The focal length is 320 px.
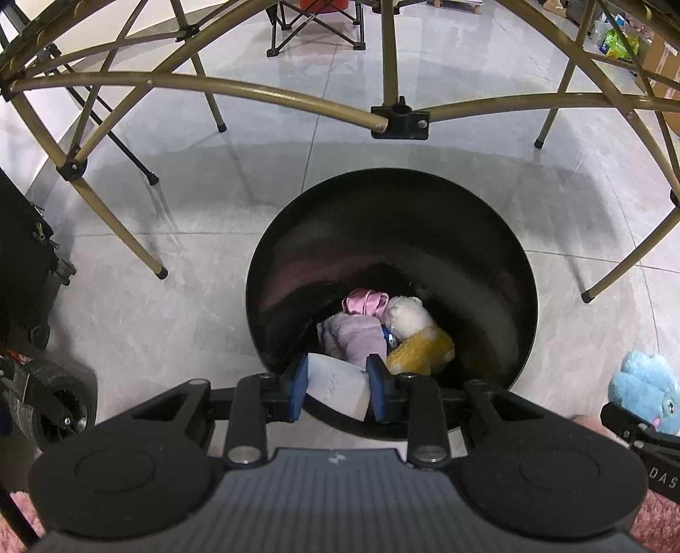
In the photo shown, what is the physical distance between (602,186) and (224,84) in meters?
0.871

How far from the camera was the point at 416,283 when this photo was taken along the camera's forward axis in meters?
0.414

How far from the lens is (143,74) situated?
0.177 metres

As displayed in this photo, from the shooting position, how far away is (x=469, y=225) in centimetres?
26.3

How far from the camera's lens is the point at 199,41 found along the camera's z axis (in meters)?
0.166

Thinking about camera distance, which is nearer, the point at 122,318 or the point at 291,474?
the point at 291,474

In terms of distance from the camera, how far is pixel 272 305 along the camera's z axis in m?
0.266

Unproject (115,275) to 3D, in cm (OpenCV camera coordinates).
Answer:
(-47.6, -2.0, 55.2)

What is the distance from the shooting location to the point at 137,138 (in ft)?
2.472

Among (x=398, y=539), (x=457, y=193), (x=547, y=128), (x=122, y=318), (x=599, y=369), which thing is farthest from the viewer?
(x=547, y=128)

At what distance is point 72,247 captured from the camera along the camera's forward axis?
0.599m

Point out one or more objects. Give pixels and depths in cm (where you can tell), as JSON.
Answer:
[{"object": "round black bin", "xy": [489, 238], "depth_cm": 24.8}, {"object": "yellow-and-white plush bear", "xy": [415, 336], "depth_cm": 39.5}, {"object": "purple plush", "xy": [353, 336], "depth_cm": 35.6}, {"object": "black wheeled case", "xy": [26, 264]}]

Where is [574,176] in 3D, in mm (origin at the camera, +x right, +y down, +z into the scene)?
(585, -268, 596)

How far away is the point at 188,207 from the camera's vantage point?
0.607 m

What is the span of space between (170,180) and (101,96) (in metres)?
1.045

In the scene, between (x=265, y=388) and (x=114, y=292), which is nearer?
(x=265, y=388)

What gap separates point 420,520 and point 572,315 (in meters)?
0.587

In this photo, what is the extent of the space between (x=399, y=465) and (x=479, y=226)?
24.2 centimetres
